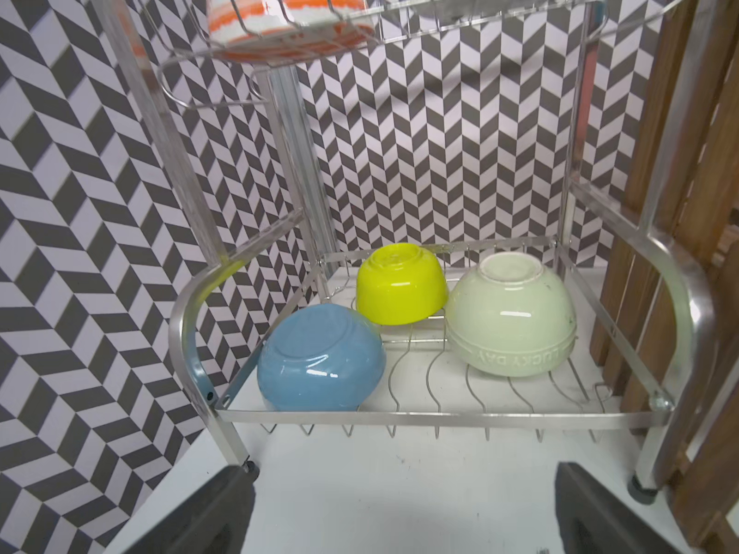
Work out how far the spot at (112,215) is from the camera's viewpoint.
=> Depth: 11 inches.
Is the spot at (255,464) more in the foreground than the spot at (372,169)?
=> yes
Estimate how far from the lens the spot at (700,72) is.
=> 6 inches, roughly.
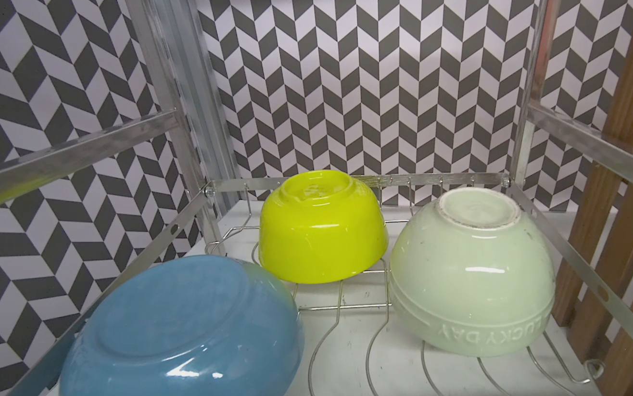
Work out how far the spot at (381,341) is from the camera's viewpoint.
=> Depth: 10 inches.
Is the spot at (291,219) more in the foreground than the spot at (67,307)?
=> yes
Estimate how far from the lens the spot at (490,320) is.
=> 7 inches, roughly.
